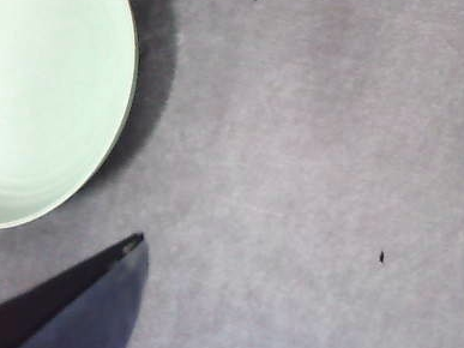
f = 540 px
approach-axis distance from the jaw tips to the green plate at <23, 67> - 24.3 cm
the green plate at <23, 67> left or right of hand - left
